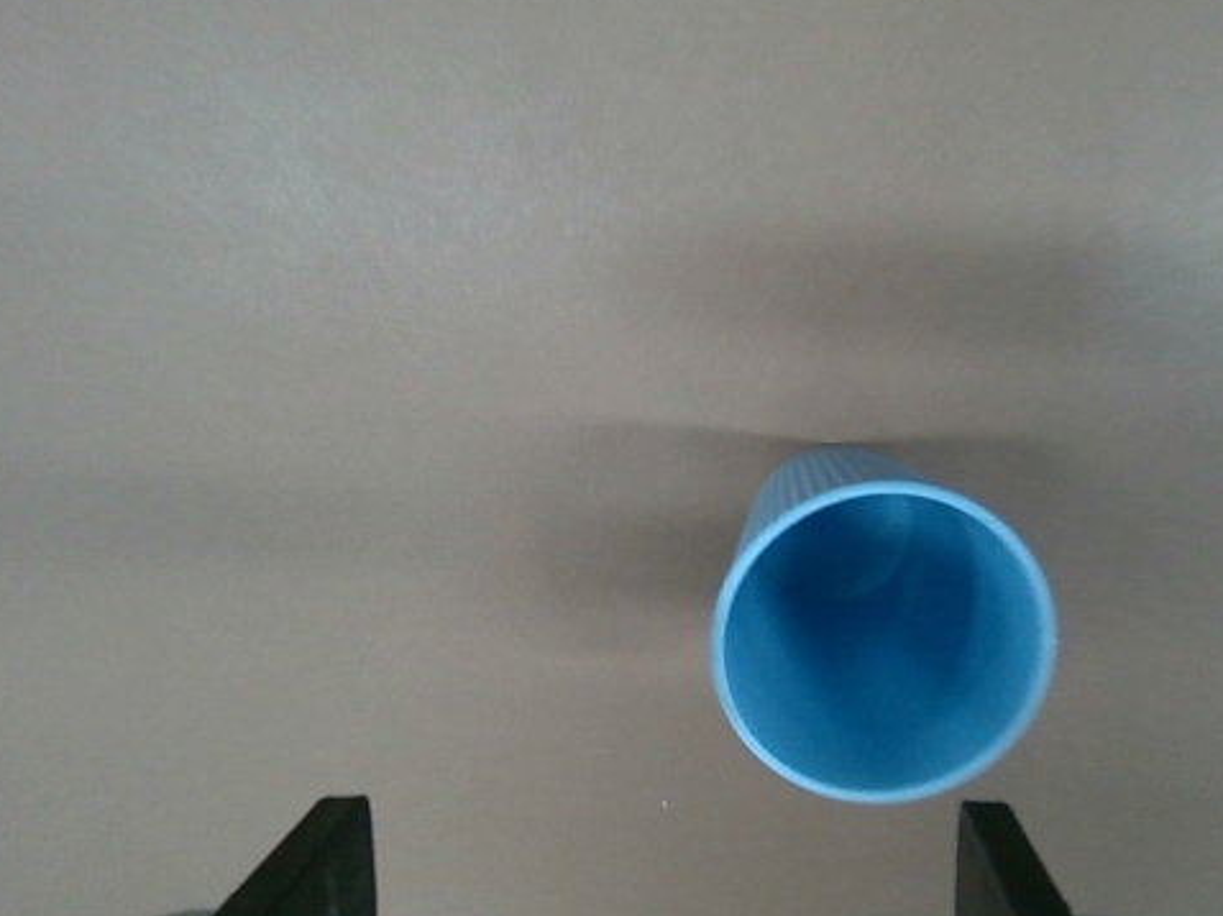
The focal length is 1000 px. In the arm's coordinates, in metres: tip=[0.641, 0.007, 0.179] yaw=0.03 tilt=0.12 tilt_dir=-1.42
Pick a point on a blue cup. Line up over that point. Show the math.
Blue cup: pixel (886, 612)
Going straight down, the gripper lands at: (688, 565)
Offset right in the image: about 0.065 m
Offset up in the image: about -0.014 m
Image right, in the arm's axes = (cos(yaw), sin(yaw)) = (cos(0.03), sin(0.03)) = (1.000, 0.030)
Image up, in the arm's axes = (-sin(yaw), cos(yaw)) = (-0.030, 1.000)
Move = offset right * image right + offset up * image up = 0.065 * (1.000, 0.030) + (-0.014) * (-0.030, 1.000) = (0.065, -0.012) m
Goal = tip + move = (0.641, 0.007) + (0.065, -0.012) = (0.706, -0.005) m
Length of the move = sqrt(0.065^2 + (-0.012)^2) = 0.066 m
Already lined up (within 0.02 m)? 0.066 >= 0.02, so no
